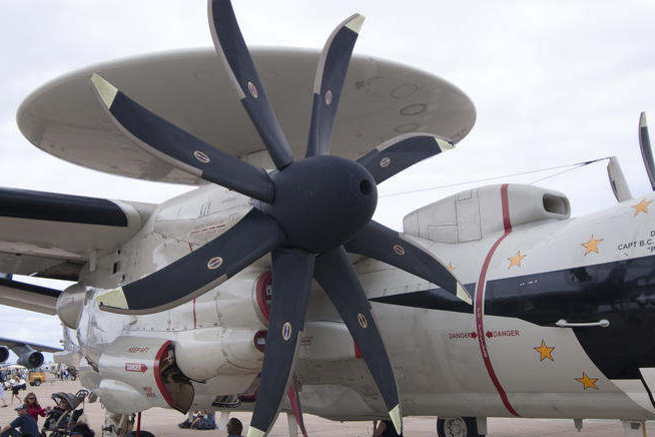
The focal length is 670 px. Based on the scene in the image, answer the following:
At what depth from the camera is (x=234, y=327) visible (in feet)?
22.5

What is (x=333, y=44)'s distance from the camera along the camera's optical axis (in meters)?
6.39

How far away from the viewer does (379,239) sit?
6449mm

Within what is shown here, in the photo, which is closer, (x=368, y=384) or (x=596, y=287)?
(x=596, y=287)

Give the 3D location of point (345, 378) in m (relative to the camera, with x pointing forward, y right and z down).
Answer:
(7.93, 0.21, 1.89)

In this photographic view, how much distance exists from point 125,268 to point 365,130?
361 cm

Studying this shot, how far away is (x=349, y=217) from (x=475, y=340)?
2037 mm

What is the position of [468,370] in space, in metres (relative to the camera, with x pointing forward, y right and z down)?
(6.82, 1.42, 1.53)

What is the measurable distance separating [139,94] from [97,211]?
1452 mm

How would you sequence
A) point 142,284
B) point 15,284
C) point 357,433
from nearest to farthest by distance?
point 142,284 → point 15,284 → point 357,433

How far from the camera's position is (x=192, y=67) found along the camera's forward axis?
22.7 ft

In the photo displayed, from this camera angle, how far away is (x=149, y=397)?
701 centimetres

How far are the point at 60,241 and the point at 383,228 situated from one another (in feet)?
14.8

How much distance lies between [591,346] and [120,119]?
4.41m

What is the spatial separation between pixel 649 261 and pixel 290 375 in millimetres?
3182

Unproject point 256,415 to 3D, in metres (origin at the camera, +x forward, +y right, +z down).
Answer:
(5.62, -0.59, 1.65)

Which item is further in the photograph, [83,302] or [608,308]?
[83,302]

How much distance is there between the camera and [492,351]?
21.5 feet

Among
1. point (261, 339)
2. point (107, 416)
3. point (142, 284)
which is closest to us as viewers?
point (142, 284)

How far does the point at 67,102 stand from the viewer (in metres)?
7.48

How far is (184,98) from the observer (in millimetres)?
7519

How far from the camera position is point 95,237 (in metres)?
8.45
